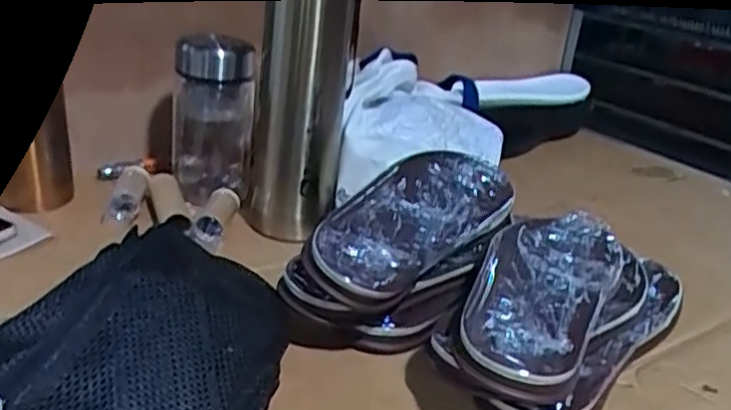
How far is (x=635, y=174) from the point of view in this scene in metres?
0.905

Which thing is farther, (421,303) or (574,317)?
(421,303)

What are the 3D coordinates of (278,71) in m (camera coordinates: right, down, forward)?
(-0.077, -0.119, 0.612)

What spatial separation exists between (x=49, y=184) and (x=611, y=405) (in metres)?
0.524

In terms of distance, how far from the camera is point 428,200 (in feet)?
1.916

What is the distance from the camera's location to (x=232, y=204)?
0.680 meters

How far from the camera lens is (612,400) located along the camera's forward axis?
0.487 meters

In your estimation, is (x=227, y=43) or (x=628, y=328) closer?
(x=628, y=328)

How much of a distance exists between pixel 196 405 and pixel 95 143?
0.468 metres

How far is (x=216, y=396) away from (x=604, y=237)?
1.192 feet

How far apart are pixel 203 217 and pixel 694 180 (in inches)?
24.63

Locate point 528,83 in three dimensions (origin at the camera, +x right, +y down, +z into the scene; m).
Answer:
(0.244, -0.183, 1.033)

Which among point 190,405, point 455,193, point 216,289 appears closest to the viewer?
point 190,405

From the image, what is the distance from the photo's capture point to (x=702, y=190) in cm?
84.7

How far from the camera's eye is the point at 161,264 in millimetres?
421

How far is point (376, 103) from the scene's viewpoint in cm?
75.1

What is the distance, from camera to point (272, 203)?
65.4cm

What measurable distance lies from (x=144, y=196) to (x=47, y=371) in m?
0.344

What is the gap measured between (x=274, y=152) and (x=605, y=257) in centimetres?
30.7

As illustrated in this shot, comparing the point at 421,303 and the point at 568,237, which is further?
the point at 568,237

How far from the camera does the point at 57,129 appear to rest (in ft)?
2.091

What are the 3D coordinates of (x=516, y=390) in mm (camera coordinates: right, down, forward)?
(86, 106, 394)

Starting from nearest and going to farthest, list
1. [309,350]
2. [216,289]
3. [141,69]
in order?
[216,289], [309,350], [141,69]
